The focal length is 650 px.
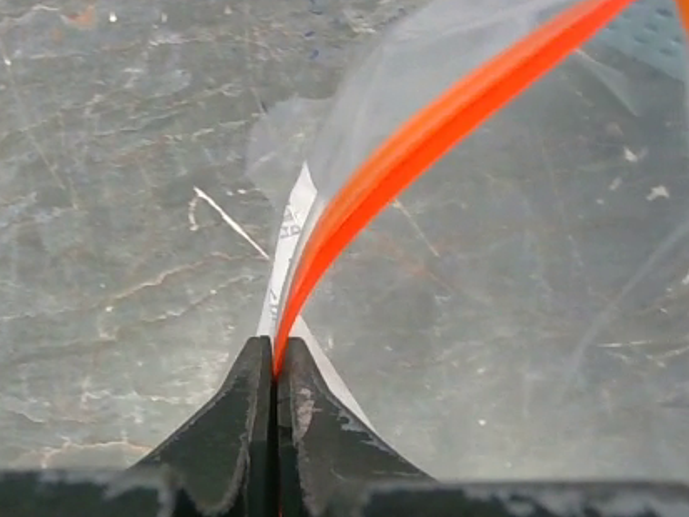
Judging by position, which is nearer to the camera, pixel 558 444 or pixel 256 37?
pixel 558 444

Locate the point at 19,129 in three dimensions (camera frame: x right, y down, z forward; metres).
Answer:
(-0.201, -0.080, 0.387)

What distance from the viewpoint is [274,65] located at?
15.06 inches

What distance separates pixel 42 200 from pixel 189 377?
0.14 metres

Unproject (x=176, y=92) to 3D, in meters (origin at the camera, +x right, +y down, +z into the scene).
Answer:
(-0.101, -0.100, 0.384)

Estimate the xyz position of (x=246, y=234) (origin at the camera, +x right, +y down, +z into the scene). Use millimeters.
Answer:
(-57, -14, 372)

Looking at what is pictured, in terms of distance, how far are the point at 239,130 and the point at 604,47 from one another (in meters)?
0.21

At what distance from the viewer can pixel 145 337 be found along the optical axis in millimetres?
368

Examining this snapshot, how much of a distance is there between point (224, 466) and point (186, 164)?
0.32m

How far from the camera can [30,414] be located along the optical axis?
36.6 centimetres

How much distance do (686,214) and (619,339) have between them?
0.249 feet

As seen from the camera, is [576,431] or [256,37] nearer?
[576,431]

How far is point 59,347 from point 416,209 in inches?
8.77

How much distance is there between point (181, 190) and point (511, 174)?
0.616 feet

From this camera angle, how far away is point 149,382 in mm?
365

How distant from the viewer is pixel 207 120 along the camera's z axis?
0.38 meters

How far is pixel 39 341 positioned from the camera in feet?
1.22

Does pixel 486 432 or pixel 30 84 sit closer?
pixel 486 432

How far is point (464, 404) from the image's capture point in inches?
14.03

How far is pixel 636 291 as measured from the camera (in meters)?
0.36

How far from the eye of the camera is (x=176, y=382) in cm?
36.5
